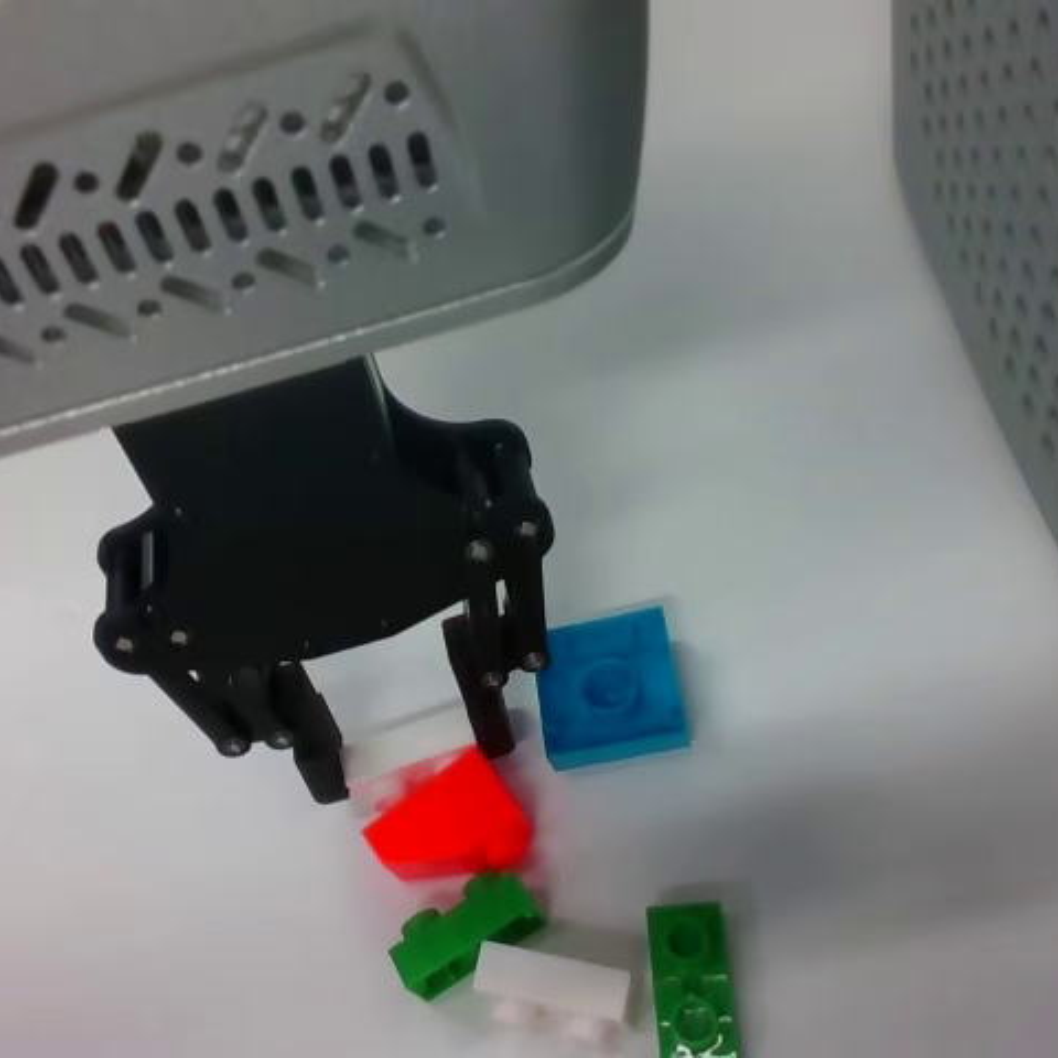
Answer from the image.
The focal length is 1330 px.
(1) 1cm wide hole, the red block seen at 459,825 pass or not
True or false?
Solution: False.
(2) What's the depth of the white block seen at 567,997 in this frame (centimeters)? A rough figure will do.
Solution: Looks like 27cm.
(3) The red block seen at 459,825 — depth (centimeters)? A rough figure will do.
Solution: I'd say 29cm.
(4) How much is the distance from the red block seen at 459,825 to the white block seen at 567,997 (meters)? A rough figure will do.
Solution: Estimated: 0.04m.
